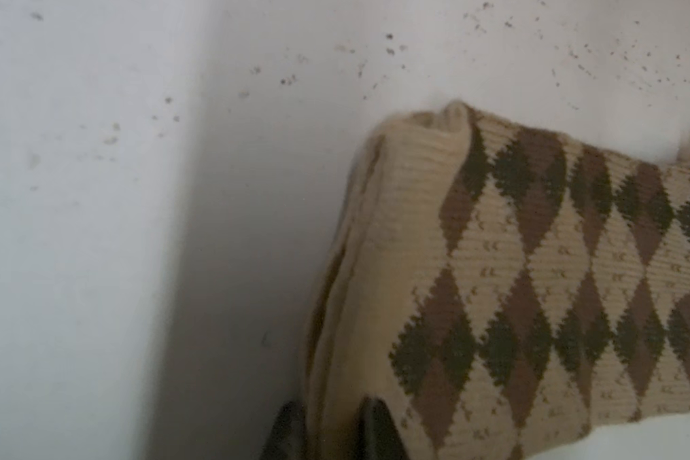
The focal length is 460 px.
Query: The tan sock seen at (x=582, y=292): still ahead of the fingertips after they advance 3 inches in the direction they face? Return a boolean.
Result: false
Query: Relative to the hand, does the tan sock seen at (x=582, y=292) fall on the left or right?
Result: right
